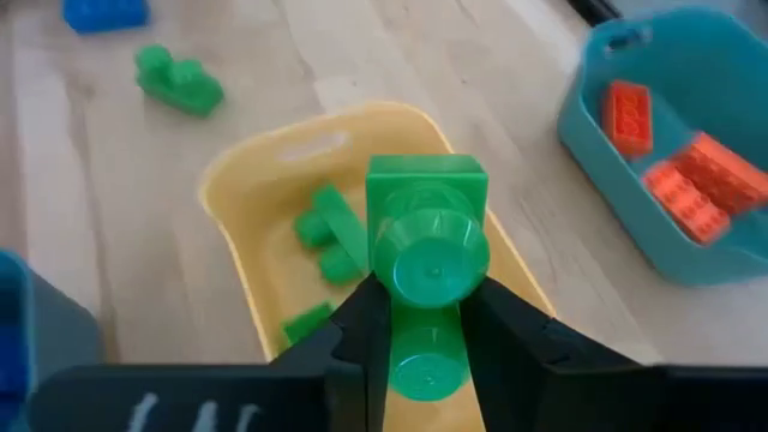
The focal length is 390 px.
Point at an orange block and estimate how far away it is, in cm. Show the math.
Location: (628, 113)
Edge pixels: (604, 120), (651, 120)
Size in pixels = 651 − 604 = 47 px
True size ≈ 3.7 cm
Depth = focal length × true size / size in pixels = 390 × 3.7 / 47 = 30.7 cm
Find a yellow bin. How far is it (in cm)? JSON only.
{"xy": [262, 179], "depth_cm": 24.0}
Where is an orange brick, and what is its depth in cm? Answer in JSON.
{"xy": [726, 178], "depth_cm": 29.3}
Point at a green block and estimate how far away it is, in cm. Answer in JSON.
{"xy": [174, 82], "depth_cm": 29.9}
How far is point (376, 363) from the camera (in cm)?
6.9
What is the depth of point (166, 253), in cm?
27.0
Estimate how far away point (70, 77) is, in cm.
33.0
